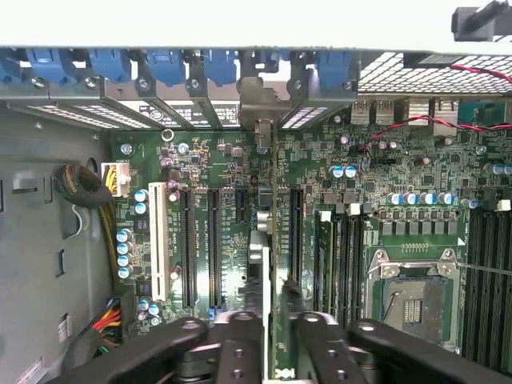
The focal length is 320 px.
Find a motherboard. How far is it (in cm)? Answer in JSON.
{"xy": [382, 226], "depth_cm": 23.8}
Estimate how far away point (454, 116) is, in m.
0.210
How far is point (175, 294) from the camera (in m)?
0.239
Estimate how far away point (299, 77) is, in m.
0.124
